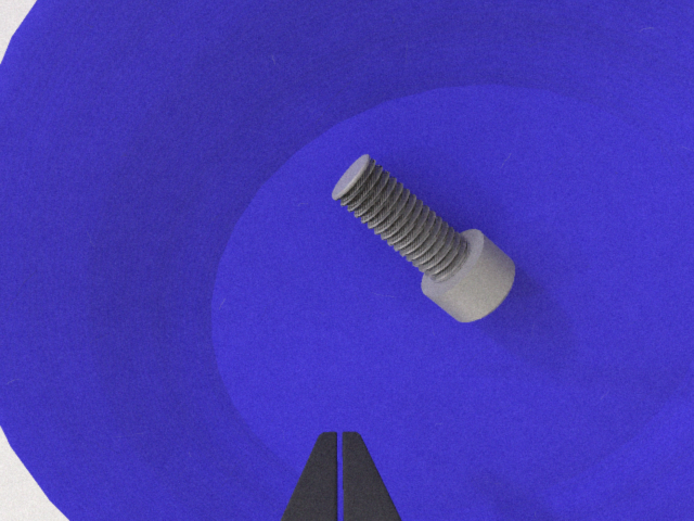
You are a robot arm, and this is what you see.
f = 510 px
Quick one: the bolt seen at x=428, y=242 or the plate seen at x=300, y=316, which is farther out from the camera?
the plate
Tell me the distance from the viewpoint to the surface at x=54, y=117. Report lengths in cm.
9.2 cm
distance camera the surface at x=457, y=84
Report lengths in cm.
10.5 cm
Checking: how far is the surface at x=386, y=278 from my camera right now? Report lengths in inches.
4.9 in
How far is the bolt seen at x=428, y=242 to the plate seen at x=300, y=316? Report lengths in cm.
4.2 cm
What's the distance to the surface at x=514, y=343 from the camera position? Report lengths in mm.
134 mm
